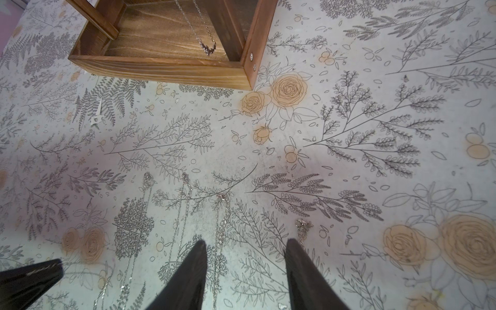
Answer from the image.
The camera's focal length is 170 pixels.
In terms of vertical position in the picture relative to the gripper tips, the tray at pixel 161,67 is further up.
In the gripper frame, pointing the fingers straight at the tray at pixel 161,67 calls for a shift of 10 centimetres left and 8 centimetres up.
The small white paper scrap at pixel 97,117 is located 29 centimetres from the end effector's fingertips.
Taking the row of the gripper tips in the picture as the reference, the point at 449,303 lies below it.
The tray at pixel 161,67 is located 21 centimetres from the end effector's fingertips.
